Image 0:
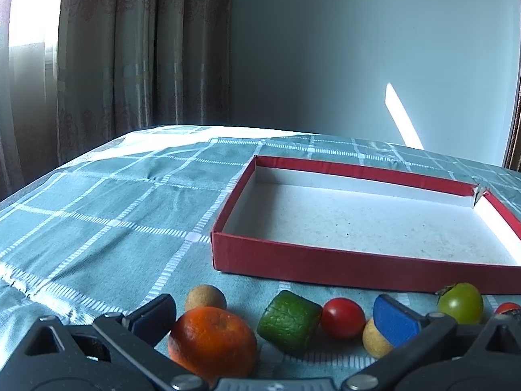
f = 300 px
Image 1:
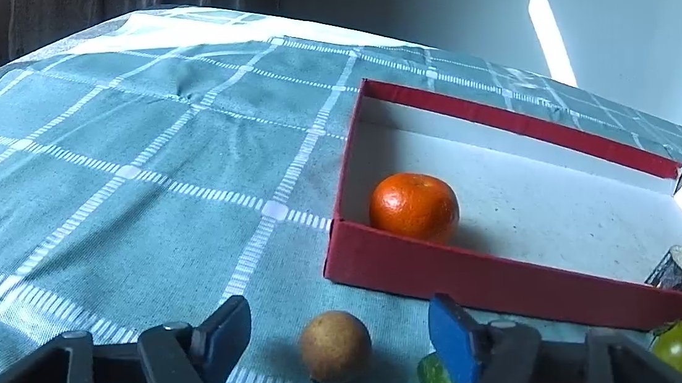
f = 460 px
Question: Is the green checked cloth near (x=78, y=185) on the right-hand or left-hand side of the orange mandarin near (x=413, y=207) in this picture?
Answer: left

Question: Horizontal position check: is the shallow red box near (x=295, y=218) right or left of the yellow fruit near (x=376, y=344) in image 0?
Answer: left

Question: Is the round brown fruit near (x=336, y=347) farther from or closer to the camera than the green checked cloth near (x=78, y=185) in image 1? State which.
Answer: closer

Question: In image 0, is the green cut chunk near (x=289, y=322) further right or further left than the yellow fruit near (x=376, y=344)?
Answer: left

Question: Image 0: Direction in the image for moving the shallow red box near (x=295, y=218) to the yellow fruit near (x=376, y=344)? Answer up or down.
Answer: down

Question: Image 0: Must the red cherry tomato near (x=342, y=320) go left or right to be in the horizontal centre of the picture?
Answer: left

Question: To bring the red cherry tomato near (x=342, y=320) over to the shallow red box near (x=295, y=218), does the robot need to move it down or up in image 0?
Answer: up

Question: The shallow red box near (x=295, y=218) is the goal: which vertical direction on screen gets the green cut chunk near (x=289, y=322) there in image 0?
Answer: up

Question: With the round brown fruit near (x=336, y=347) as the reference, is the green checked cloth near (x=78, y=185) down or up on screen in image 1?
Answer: up

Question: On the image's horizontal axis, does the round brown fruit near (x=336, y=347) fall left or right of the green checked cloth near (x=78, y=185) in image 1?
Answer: right

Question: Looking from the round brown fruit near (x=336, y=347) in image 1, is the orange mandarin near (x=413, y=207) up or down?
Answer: up

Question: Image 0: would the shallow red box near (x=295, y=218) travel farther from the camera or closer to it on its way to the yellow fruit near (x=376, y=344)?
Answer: closer

